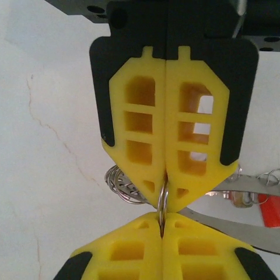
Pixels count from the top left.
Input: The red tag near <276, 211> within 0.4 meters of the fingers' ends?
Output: yes
